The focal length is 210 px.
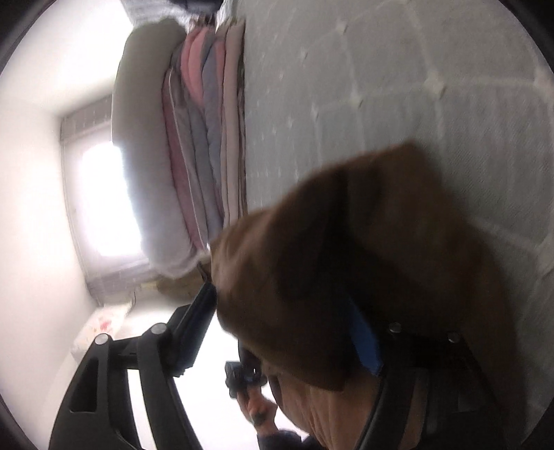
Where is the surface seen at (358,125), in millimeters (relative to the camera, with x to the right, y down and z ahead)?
(61, -75, 142)

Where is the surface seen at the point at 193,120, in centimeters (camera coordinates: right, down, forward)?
(-23.9, -29.9, 53.1)

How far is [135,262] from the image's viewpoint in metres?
2.143

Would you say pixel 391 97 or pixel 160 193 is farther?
pixel 160 193

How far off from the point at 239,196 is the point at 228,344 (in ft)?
4.930

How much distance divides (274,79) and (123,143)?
1.641ft

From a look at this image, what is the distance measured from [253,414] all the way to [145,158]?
744 mm

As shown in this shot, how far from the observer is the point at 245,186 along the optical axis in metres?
0.677

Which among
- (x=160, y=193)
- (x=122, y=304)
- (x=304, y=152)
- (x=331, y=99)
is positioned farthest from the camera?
(x=122, y=304)

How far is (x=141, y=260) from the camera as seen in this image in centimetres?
216.6

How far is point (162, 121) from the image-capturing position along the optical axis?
500mm

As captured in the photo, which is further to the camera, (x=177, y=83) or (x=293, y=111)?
(x=177, y=83)

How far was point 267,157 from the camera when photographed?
0.391 m

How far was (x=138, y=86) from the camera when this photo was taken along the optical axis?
1.335 feet

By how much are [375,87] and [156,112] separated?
0.590 metres

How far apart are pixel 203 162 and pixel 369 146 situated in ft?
1.891

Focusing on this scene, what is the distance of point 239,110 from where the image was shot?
503 millimetres

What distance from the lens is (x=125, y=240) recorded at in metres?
2.084

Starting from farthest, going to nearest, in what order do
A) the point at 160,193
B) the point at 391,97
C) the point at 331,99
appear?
the point at 160,193 > the point at 331,99 > the point at 391,97

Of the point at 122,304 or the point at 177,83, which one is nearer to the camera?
the point at 177,83

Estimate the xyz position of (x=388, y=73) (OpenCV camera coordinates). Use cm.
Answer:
(6.6, -9.2, 9.2)

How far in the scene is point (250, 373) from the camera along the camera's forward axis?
1.463 feet

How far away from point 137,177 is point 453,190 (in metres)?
0.720
